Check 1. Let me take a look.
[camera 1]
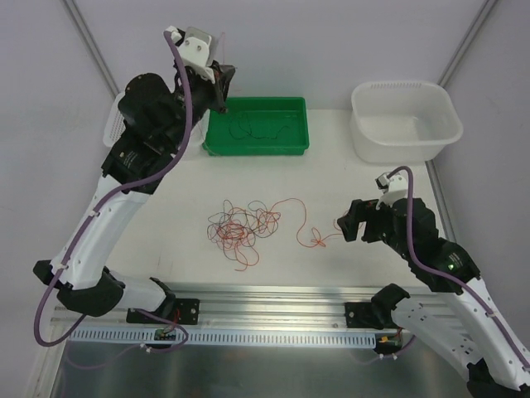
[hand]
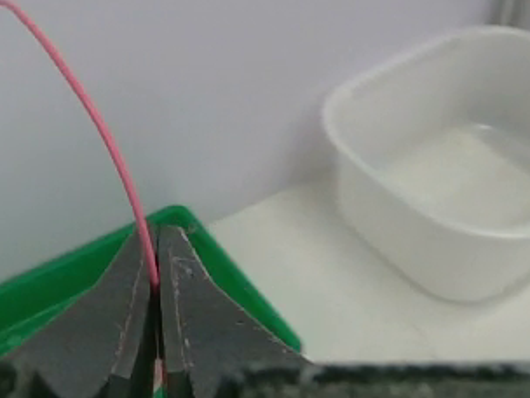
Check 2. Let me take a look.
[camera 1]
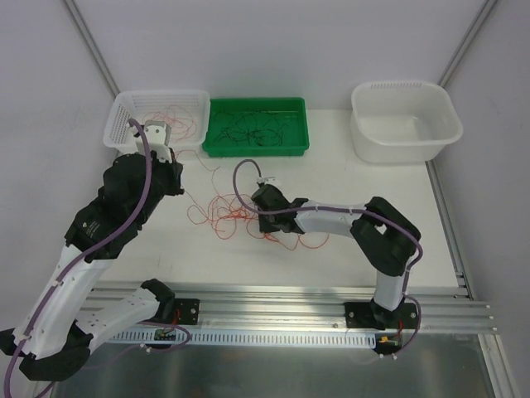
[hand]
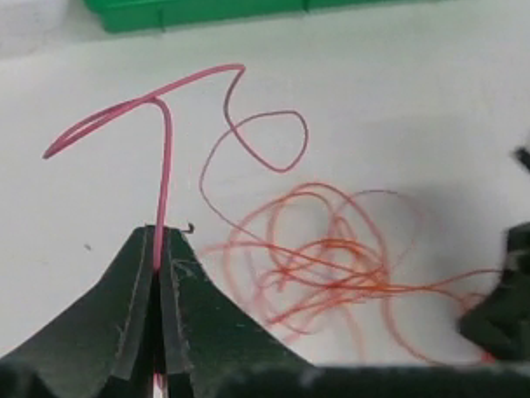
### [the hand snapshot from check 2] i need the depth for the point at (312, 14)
608 millimetres

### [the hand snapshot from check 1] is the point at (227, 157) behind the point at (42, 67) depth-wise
yes

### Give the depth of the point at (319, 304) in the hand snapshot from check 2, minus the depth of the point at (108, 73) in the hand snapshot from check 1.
-129 millimetres

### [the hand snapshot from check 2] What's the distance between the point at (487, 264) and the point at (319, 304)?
134 millimetres

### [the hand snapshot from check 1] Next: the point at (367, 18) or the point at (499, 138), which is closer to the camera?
the point at (367, 18)

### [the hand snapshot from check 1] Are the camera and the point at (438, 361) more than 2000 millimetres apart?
no

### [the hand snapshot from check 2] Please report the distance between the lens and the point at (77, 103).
543 millimetres

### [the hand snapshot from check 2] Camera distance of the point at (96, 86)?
552 millimetres

